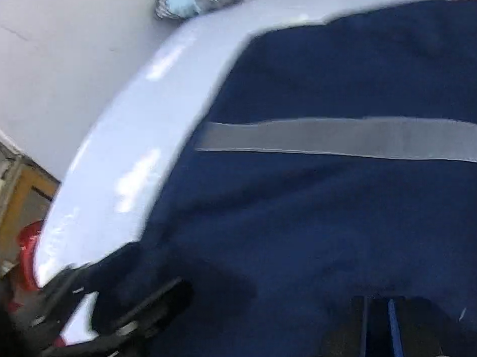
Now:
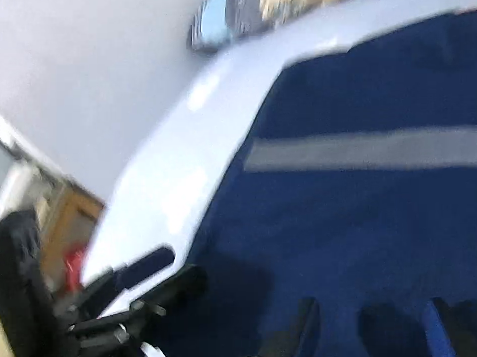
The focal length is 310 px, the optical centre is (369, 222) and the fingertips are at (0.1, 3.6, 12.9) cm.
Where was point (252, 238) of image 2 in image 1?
[211, 225]
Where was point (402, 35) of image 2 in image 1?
[382, 16]
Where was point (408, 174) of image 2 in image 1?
[383, 164]
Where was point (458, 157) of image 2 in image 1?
[437, 150]
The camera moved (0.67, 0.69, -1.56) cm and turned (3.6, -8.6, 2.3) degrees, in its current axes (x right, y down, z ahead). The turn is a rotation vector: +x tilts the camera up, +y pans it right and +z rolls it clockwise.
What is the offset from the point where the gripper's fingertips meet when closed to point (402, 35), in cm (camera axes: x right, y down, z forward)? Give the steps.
Same point in image 1: (382, 16)
Lens distortion: too large to triangulate
Depth by eye ≈ 21.8 cm
Right of the camera ≈ 2.7 cm
Down from the camera ≈ -15.3 cm
From the fingertips = (right, down, depth) - fingertips = (2.7, -15.3, 21.8) - (0.1, 3.6, 12.9) = (2.6, -18.9, 8.9) cm
Is that point where the fingertips would close? no
